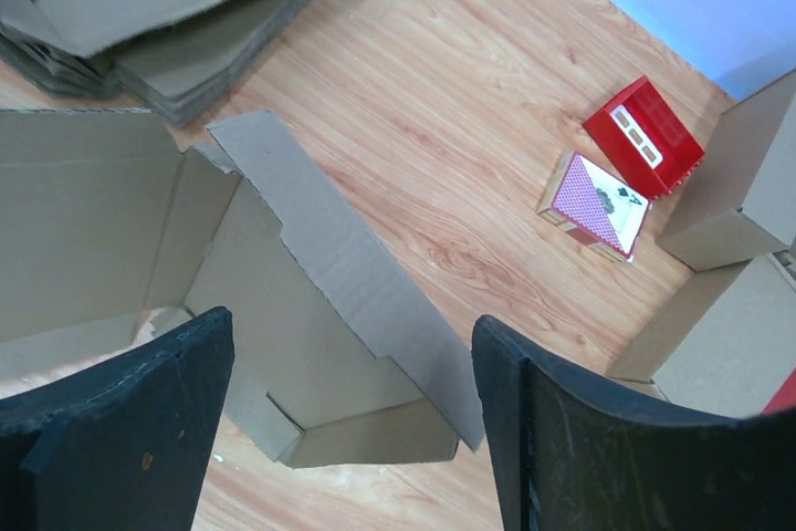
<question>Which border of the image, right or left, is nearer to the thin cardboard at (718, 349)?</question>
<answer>right</answer>
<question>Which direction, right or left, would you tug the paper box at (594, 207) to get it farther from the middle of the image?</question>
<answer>right</answer>
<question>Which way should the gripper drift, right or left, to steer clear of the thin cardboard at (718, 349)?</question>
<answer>left</answer>
